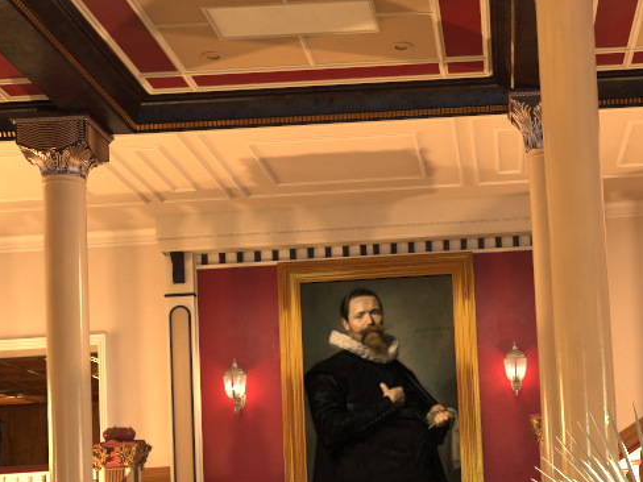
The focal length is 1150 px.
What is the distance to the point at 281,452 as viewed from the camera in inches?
587

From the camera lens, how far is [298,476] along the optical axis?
1474 cm

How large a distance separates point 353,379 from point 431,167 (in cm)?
302

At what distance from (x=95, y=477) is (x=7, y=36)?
4.31 metres

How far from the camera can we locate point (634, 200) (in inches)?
595

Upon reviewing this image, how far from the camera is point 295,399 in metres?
15.0

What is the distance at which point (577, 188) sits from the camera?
6.85 metres

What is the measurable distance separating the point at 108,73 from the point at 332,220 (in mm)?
5060

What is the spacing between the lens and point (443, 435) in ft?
47.9

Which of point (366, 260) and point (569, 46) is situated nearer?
point (569, 46)

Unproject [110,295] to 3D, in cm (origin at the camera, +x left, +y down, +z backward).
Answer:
(272, 77, -1603)

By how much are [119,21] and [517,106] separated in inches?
129

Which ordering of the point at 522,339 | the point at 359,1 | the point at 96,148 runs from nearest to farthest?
the point at 359,1 → the point at 96,148 → the point at 522,339

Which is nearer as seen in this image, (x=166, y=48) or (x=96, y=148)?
(x=166, y=48)

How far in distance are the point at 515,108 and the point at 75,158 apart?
3857mm

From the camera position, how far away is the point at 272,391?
49.6 ft

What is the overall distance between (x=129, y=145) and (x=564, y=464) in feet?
24.8

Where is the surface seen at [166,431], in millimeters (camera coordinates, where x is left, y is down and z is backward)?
(1981, 2499, -15464)

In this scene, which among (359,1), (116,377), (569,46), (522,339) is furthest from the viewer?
(116,377)

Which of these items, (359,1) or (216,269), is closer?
(359,1)

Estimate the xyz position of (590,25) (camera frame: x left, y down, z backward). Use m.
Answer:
(-1.63, -1.32, -7.17)

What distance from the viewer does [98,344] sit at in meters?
15.8

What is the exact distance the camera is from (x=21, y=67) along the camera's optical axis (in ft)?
32.6
